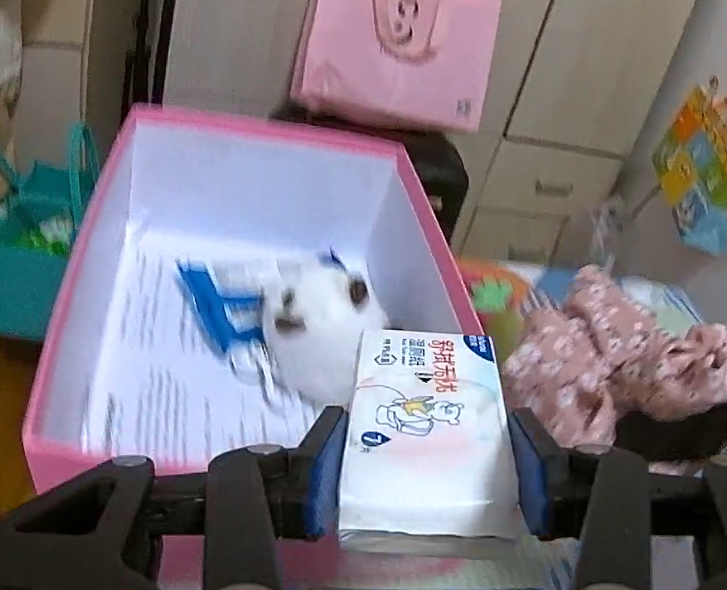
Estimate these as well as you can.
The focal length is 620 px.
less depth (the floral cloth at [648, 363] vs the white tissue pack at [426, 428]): white tissue pack
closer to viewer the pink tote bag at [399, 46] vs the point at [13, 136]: pink tote bag at [399, 46]
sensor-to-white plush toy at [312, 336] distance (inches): 13.7
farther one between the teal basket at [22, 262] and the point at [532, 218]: point at [532, 218]
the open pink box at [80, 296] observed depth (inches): 11.6
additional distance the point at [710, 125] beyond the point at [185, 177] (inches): 20.5
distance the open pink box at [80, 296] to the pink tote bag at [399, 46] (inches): 32.1
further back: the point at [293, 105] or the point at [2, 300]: point at [293, 105]
